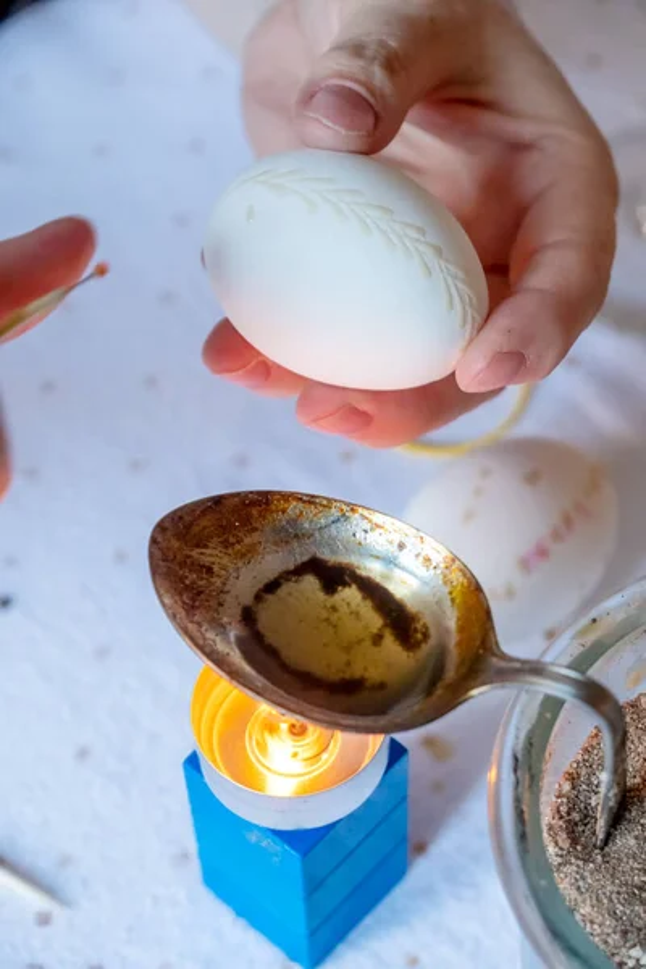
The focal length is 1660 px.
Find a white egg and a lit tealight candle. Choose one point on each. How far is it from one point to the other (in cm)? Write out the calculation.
White egg: pixel (346, 270), depth ≈ 33.0 cm
Lit tealight candle: pixel (280, 759), depth ≈ 33.5 cm
Difference in the image plane ≈ 9.9 cm
Depth difference = 33.5 - 33.0 = 0.5 cm
Straight-line distance = √(difference in the image plane² + depth difference²) = √(9.9² + 0.5²) = 9.9 cm
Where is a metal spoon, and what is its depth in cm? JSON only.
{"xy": [348, 617], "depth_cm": 30.7}
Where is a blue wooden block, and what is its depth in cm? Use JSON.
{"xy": [304, 864], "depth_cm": 32.1}
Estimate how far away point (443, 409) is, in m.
0.413
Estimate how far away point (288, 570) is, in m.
0.312
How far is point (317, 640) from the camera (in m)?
0.304
